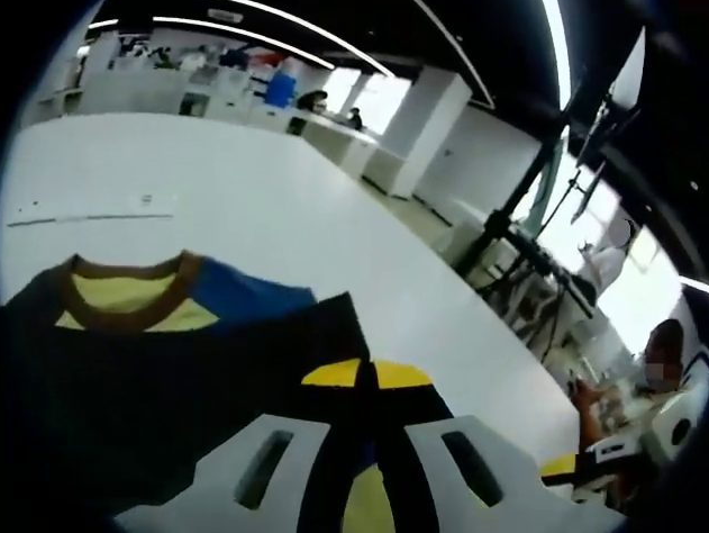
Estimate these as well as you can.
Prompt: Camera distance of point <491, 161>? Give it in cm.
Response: 364.2 cm

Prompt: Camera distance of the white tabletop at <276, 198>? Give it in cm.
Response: 34.1 cm

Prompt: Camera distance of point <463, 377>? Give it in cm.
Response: 21.8 cm

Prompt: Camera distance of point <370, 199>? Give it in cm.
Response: 55.0 cm

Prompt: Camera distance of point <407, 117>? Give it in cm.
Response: 364.7 cm

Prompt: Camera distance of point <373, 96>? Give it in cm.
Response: 461.4 cm

